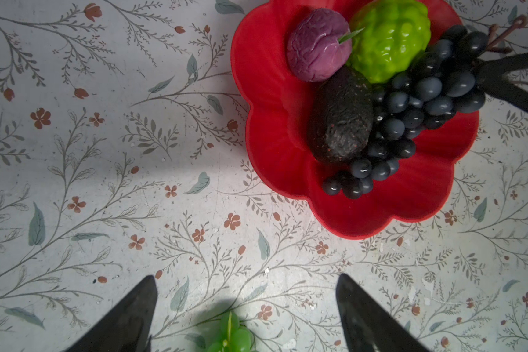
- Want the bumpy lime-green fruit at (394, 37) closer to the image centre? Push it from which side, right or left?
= right
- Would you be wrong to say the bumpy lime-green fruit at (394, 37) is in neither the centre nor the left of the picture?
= no
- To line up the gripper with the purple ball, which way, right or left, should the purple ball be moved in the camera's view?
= left
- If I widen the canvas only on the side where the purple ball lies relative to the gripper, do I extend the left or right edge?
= right
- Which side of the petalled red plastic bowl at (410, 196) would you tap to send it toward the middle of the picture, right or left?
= right
